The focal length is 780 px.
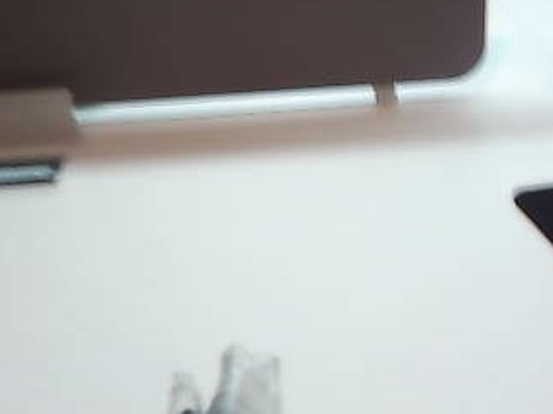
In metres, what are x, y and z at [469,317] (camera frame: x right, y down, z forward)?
(0.122, 0.069, 0.502)

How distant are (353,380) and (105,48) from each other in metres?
0.457

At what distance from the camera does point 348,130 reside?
762 mm

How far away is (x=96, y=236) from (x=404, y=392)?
294mm

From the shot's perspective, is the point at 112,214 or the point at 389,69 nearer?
the point at 112,214

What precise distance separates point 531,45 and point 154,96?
1.503 ft

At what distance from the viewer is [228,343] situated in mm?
502

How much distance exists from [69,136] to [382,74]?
1.066ft

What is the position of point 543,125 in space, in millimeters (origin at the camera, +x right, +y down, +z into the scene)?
(252, -77, 732)

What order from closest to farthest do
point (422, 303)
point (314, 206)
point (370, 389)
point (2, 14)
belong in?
1. point (370, 389)
2. point (422, 303)
3. point (314, 206)
4. point (2, 14)

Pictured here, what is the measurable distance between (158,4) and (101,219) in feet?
0.752

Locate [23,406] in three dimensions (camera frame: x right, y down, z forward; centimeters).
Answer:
(-14.8, 11.6, 47.3)

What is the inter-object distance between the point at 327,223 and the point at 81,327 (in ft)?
0.660

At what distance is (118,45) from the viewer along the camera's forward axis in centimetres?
77.0

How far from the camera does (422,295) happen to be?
52.5 centimetres

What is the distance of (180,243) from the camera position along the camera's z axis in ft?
2.003

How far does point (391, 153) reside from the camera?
0.712 meters

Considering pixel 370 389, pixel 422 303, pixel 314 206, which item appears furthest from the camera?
pixel 314 206

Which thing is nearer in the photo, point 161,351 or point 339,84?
point 161,351

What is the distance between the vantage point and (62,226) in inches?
25.72

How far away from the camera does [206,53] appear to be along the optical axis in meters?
0.774

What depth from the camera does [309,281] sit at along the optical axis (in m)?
0.551

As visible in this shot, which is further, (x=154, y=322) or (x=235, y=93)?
(x=235, y=93)
